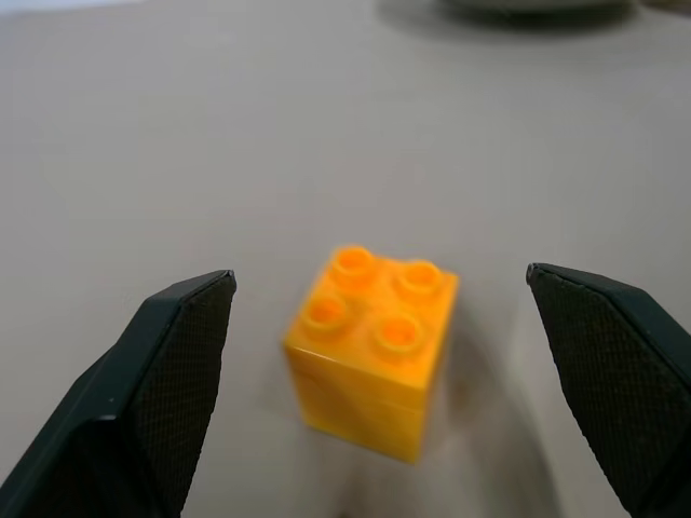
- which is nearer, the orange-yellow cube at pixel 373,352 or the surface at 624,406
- the surface at 624,406
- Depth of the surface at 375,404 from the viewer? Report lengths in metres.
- 0.096 meters
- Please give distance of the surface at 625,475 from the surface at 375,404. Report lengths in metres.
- 0.048 meters
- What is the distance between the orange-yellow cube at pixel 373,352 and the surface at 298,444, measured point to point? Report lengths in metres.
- 0.033 meters
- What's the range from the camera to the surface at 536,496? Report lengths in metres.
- 0.095 meters
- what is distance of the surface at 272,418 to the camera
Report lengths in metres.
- 0.108 meters
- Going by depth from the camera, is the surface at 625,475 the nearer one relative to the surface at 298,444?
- yes
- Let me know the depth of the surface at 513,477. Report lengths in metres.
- 0.098 meters
